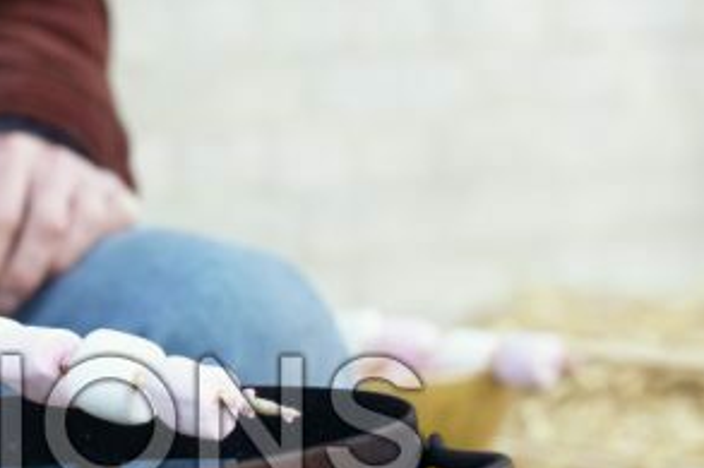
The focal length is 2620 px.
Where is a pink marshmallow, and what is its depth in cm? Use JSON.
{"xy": [198, 399], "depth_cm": 103.7}
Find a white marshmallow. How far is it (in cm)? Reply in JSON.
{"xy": [111, 378], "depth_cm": 104.2}
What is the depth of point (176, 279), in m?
1.345
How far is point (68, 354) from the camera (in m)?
1.066
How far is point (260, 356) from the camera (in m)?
1.335
